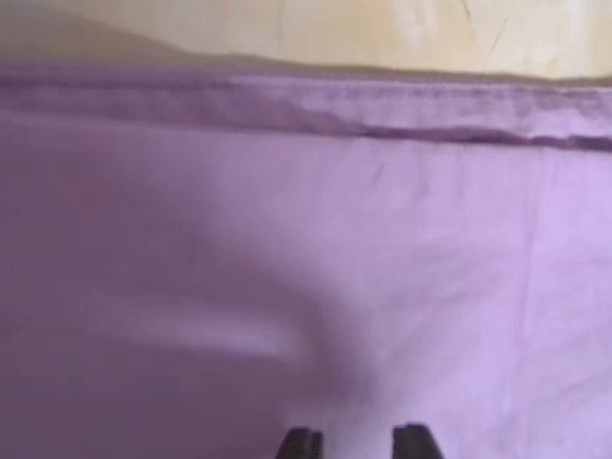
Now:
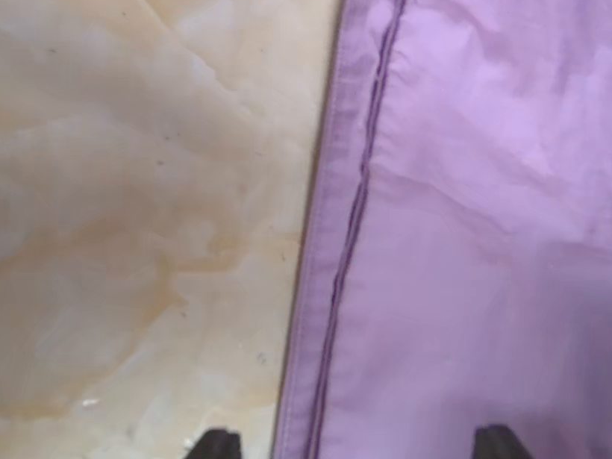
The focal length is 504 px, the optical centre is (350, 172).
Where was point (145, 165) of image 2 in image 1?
out of view
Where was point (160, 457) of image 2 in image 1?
out of view
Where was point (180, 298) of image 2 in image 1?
out of view
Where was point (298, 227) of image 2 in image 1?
out of view
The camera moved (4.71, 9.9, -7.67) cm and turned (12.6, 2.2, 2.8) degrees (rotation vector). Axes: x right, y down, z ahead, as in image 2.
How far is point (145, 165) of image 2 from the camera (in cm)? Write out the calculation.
Same point in image 1: out of view, so can't triangulate
Estimated depth ~ 16.5 cm
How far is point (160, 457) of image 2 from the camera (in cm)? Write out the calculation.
Same point in image 1: out of view, so can't triangulate
Estimated depth ~ 15.7 cm
